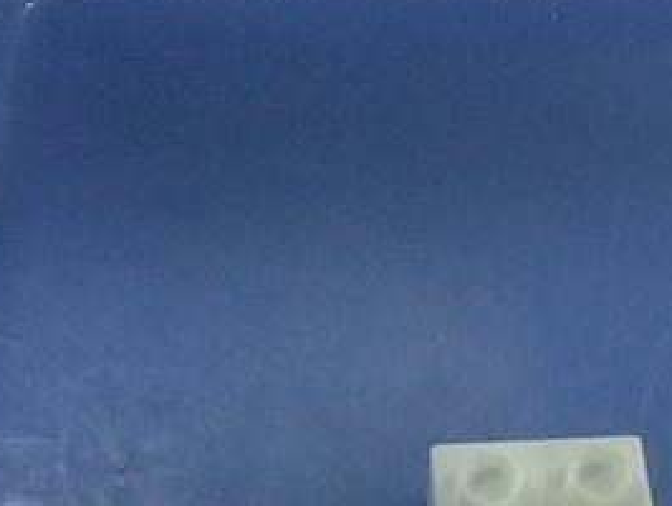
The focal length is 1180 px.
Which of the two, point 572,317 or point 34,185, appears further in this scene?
point 34,185

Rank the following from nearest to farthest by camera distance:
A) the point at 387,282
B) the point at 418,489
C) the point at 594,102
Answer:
the point at 418,489, the point at 387,282, the point at 594,102

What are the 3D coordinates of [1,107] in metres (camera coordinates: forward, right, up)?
(0.242, -0.065, 0.028)

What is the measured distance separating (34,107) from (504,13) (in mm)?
98

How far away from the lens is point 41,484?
0.193 metres

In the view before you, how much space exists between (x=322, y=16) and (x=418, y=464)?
0.105 m

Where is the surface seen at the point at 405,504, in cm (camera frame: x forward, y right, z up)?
(18.8, 1.1, -4.1)

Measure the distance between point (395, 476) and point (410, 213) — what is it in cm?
5.5

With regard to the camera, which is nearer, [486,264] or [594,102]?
[486,264]

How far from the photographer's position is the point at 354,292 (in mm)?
213

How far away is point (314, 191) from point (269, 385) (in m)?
0.043

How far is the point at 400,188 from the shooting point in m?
0.227

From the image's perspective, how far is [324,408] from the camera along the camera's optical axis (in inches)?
7.85

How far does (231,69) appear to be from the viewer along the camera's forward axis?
0.809ft

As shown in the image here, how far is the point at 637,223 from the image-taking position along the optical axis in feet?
0.722

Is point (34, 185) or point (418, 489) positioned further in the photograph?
point (34, 185)

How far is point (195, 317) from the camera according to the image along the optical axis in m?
0.211

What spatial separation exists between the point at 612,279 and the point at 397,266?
3.9 cm

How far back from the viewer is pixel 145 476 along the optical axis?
0.635ft

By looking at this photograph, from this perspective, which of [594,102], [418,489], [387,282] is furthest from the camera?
[594,102]

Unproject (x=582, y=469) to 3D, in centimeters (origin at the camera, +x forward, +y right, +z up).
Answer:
(16.7, 3.6, -3.1)

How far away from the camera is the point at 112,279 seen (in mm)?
217
